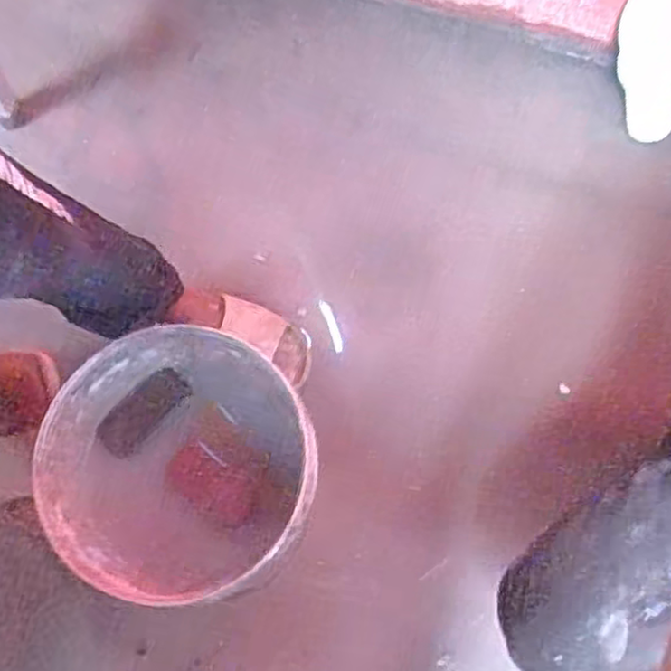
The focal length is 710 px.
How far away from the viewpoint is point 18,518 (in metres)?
1.051

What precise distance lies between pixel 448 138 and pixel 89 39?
30.95 inches

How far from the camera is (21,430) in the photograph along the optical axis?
1051 millimetres

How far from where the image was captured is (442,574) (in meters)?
1.054

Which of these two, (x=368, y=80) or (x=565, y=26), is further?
(x=368, y=80)

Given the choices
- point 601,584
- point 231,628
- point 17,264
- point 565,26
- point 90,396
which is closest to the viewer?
point 17,264

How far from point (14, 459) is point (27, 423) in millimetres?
56

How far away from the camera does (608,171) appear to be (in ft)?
4.904

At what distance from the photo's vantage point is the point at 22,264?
631 millimetres

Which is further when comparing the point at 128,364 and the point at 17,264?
the point at 128,364

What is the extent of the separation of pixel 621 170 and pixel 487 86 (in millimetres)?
335

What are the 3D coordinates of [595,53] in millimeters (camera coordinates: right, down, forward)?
(478, -518, 1301)

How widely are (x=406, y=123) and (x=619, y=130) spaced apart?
428 mm

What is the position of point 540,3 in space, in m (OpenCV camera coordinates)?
(0.368, -0.597, 1.271)

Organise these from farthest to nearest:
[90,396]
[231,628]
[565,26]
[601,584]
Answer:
[565,26] > [231,628] > [90,396] > [601,584]

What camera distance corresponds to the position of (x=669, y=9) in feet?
3.861

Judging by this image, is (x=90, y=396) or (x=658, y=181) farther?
(x=658, y=181)

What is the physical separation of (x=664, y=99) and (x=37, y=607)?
4.311 feet

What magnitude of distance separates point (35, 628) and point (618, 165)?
135.3cm

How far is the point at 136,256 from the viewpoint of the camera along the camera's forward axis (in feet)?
2.867

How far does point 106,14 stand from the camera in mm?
1462

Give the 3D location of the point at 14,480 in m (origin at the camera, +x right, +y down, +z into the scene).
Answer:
(-0.471, 0.212, 1.050)

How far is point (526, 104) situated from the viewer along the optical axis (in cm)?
143.0
